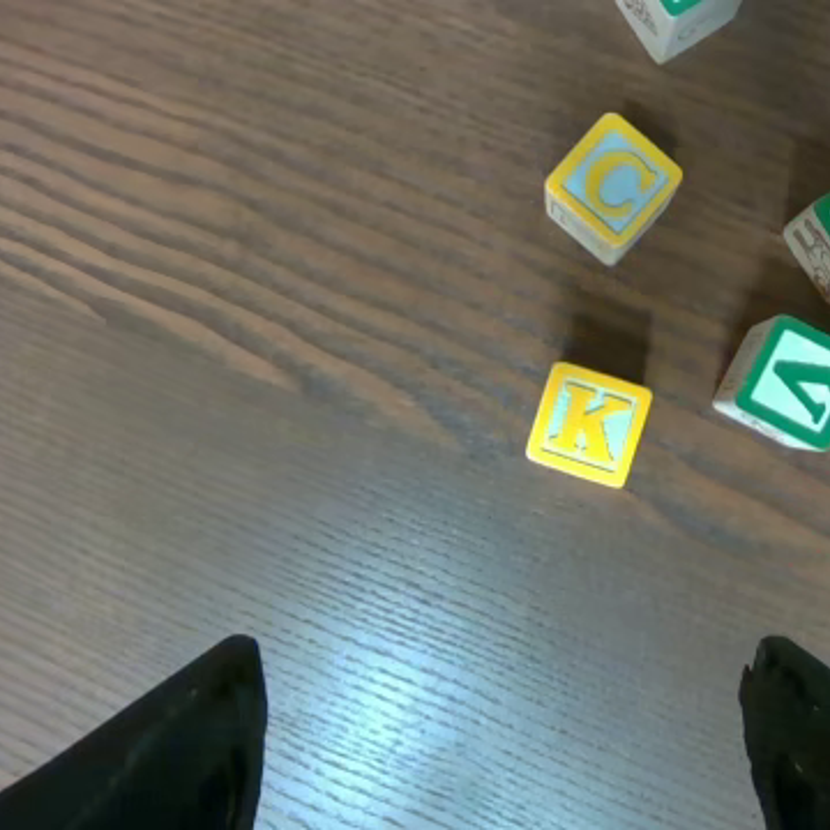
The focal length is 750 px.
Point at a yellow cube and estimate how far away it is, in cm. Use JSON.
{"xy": [593, 404], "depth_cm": 21.7}
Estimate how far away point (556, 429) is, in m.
0.218
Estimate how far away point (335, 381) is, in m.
0.254
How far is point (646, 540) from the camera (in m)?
0.246
